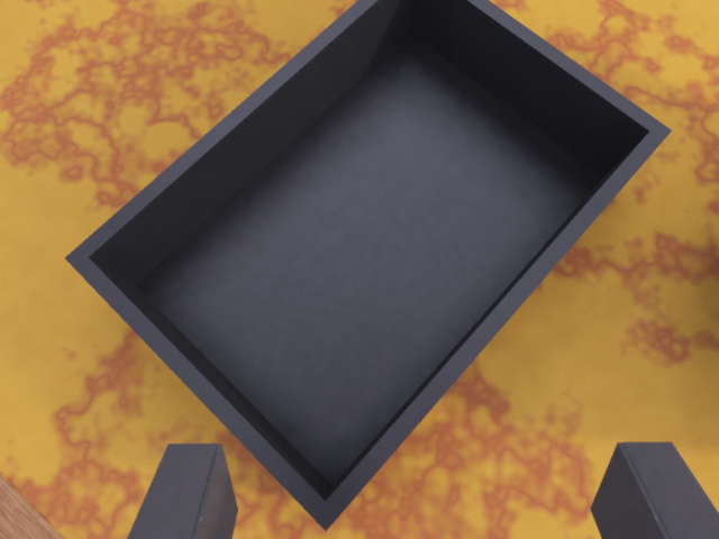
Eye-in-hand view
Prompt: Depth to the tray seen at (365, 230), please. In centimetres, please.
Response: 23.9 centimetres

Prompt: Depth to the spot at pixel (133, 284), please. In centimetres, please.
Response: 22.7 centimetres

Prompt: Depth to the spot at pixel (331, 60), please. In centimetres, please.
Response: 22.9 centimetres

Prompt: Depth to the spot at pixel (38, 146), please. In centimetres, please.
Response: 25.5 centimetres

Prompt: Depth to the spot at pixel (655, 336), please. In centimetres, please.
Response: 22.8 centimetres

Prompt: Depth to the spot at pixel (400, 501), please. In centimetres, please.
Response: 21.0 centimetres

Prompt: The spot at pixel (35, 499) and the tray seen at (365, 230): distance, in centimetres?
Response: 17.7 centimetres

